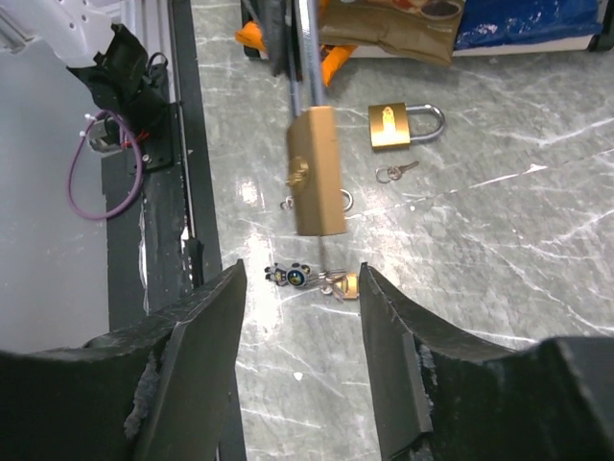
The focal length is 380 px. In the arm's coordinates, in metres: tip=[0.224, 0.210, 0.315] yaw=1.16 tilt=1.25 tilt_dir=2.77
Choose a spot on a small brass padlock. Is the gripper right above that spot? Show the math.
Small brass padlock: at (348, 285)
Spot straight below the gripper: (350, 342)
Gap right in the picture ≈ 0.001 m
Gap up in the picture ≈ 0.064 m
Picture right, in the arm's axes = (cos(yaw), sin(yaw)) = (cos(1.16), sin(1.16)) = (0.399, 0.917)
Picture up, in the arm's axes = (-sin(yaw), cos(yaw)) = (-0.917, 0.399)
Move = gap right · picture right + gap up · picture up = 0.001 · (0.399, 0.917) + 0.064 · (-0.917, 0.399) = (-0.058, 0.026) m
Goal = tip + move = (0.224, 0.210) + (-0.058, 0.026) = (0.166, 0.236) m
Distance to move = √((-0.058)² + 0.026²) = 0.064 m
Lined up (within 0.02 m)? 0.064 ≥ 0.02, so no
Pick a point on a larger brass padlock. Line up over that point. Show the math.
Larger brass padlock: at (403, 125)
Spot straight below the gripper: (350, 342)
Gap right in the picture ≈ 0.081 m
Gap up in the picture ≈ 0.274 m
Picture right, in the arm's axes = (cos(yaw), sin(yaw)) = (cos(1.16), sin(1.16)) = (0.399, 0.917)
Picture up, in the arm's axes = (-sin(yaw), cos(yaw)) = (-0.917, 0.399)
Move = gap right · picture right + gap up · picture up = 0.081 · (0.399, 0.917) + 0.274 · (-0.917, 0.399) = (-0.219, 0.184) m
Goal = tip + move = (0.224, 0.210) + (-0.219, 0.184) = (0.005, 0.394) m
Distance to move = √((-0.219)² + 0.184²) = 0.286 m
Lined up before moving (within 0.02 m)? 0.286 ≥ 0.02, so no
